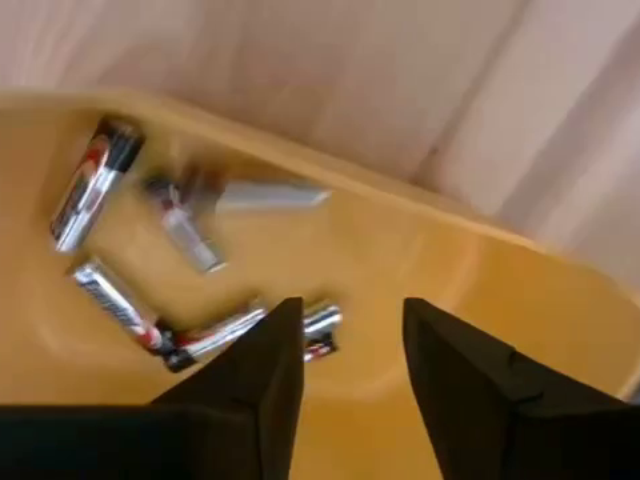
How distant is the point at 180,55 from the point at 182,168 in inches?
1.54

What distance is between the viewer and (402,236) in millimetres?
198

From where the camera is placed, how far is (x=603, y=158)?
0.658ft

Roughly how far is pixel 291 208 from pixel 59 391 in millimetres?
127

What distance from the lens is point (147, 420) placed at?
3.4 centimetres

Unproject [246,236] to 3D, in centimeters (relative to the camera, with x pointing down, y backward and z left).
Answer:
(-0.1, -18.0, 3.1)

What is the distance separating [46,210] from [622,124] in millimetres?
242

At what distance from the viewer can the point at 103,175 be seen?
14.8 cm

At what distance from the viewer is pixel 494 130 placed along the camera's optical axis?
181mm

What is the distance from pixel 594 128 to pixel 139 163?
0.628 feet

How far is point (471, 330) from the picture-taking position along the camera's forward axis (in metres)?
0.087

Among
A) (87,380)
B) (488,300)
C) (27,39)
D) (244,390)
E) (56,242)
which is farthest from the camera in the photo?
(488,300)

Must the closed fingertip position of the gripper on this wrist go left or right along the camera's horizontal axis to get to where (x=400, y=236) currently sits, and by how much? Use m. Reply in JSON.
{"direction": "right", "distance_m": 0.028}

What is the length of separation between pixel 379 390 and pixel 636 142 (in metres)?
0.178

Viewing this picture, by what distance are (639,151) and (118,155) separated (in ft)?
0.744

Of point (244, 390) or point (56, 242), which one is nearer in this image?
point (244, 390)

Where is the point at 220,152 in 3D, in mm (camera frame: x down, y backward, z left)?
(-32, -159, 37)

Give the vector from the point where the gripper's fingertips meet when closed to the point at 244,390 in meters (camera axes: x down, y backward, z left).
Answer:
(0.002, 0.047, 0.020)

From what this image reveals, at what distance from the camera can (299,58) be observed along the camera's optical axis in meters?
0.150

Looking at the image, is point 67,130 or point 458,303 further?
point 458,303

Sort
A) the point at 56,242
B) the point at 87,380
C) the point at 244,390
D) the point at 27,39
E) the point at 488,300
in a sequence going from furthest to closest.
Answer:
the point at 488,300
the point at 87,380
the point at 56,242
the point at 27,39
the point at 244,390

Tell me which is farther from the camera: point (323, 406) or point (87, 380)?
point (323, 406)

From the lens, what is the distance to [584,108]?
18.6 centimetres

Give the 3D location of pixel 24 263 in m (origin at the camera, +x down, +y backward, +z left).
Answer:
(0.009, -0.164, 0.114)

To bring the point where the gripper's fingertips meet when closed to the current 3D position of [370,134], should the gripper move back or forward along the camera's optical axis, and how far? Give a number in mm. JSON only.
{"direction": "forward", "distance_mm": 60}

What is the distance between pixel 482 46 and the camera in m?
0.162

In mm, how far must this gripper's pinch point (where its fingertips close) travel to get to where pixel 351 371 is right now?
135
